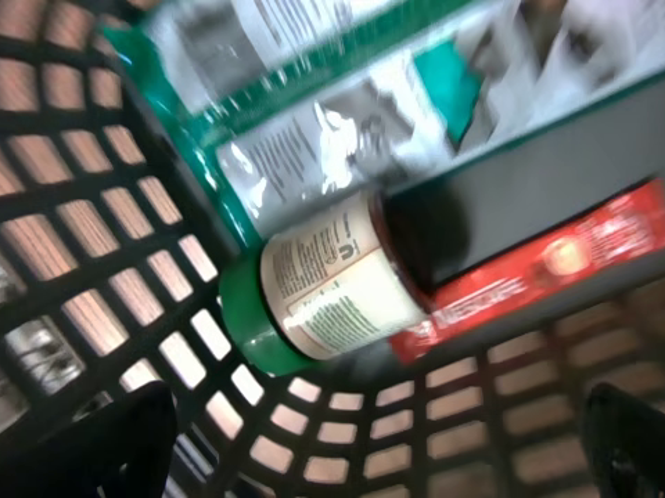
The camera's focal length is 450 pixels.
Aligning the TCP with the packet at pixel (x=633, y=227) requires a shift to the right.
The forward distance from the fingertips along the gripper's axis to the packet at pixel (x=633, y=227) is 12.6 cm.
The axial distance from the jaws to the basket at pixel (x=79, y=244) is 9.1 cm.
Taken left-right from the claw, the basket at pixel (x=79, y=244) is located 11.8 cm left.
